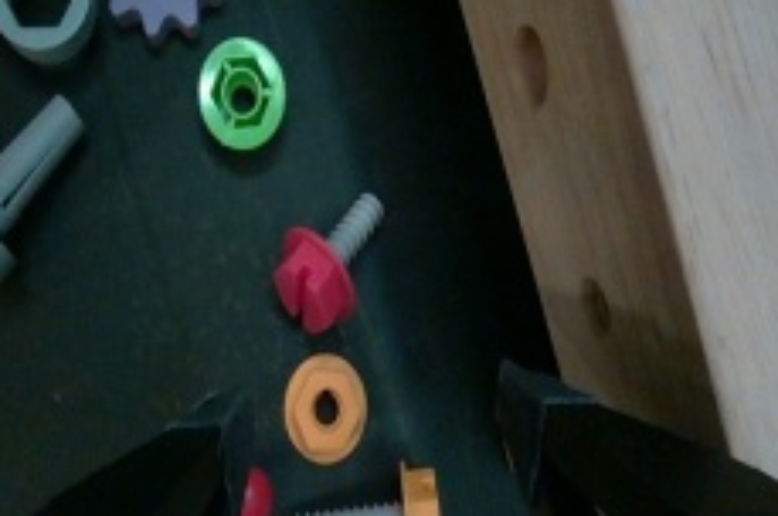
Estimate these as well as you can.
will need to grip the orange nut near <324, 405>, how wide is it
1. 5.9 cm 2. 3.2 cm 3. 1.7 cm 4. 0.9 cm
2
Find the depth of the orange nut near <324, 405>.
1. 11.8 cm 2. 6.2 cm 3. 3.3 cm 4. 22.6 cm
4
